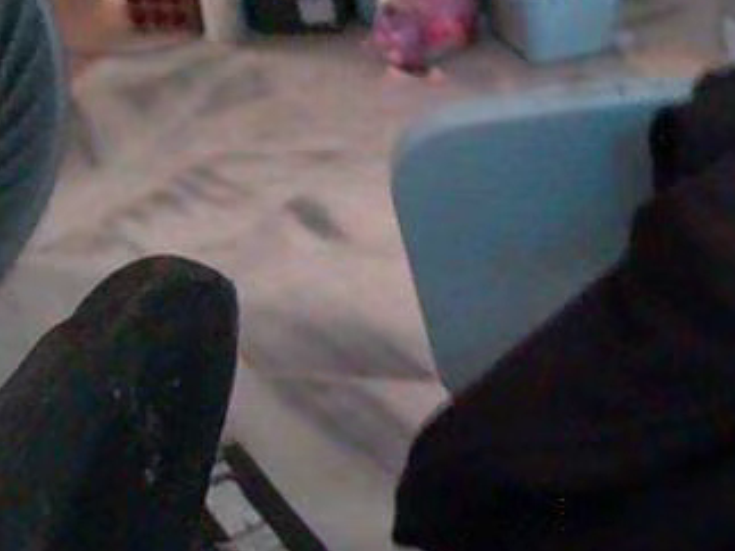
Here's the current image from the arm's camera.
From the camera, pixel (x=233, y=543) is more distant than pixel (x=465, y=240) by 41.8 cm.
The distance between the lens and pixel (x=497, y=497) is 28.3 cm.
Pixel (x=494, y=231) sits 46.1 cm from the camera.
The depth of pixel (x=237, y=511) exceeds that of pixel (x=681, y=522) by 65.9 cm.
